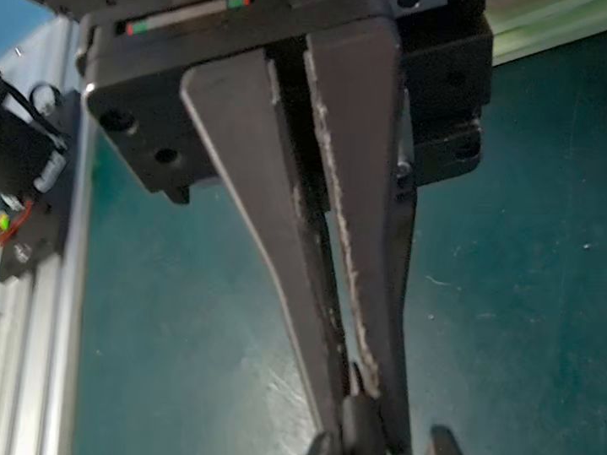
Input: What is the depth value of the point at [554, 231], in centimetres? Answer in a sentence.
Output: Relative to the camera, the point at [554, 231] sits at a depth of 27.8 centimetres.
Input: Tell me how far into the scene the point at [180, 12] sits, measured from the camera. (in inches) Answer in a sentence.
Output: The depth of the point at [180, 12] is 5.5 inches.
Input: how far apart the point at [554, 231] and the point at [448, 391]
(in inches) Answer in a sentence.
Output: The distance from the point at [554, 231] to the point at [448, 391] is 3.6 inches.
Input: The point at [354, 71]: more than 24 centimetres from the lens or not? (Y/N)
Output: N.
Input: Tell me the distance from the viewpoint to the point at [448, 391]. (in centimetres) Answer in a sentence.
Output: The point at [448, 391] sits 27.7 centimetres from the camera.
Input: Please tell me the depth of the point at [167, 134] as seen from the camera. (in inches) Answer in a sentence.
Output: The point at [167, 134] is at a depth of 5.8 inches.
